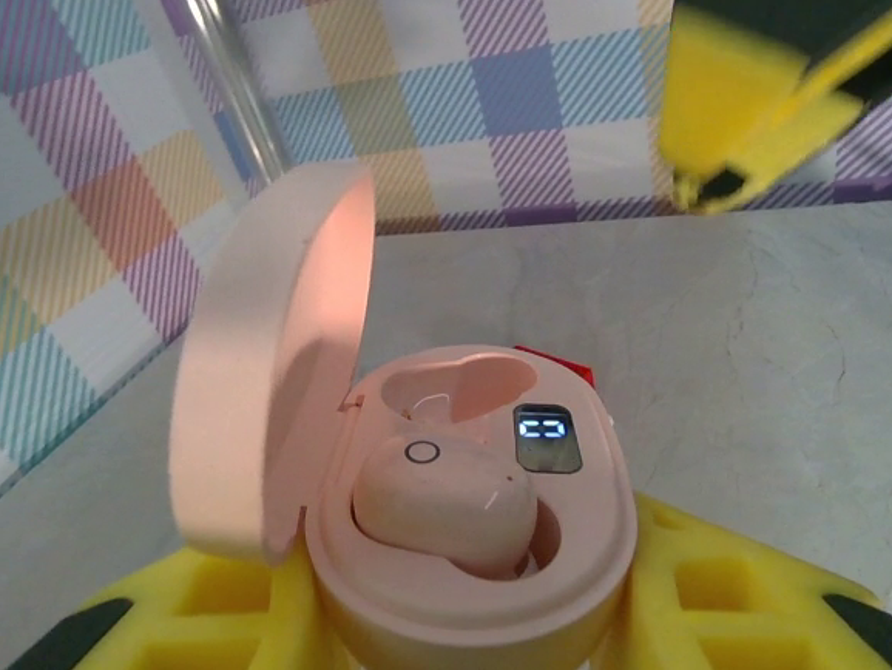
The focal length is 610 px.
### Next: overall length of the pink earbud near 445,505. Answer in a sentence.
At full length, the pink earbud near 445,505 measures close to 2.0 centimeters.

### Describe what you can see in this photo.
A pink earbud case with a small lit display is held between yellow gripper fingers, with its lid up and one earbud inside. Behind it is a grey surface with a small red item partly hidden by the case. A multicoloured checked fabric and a metal rod are at the back, and a blurry yellow and black object is at the upper right.

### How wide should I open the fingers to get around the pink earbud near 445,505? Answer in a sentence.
The width across the pink earbud near 445,505 works out to 1.4 centimeters.

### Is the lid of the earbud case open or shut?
It is open.

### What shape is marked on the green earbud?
A circle, but the earbud is pink, not green.

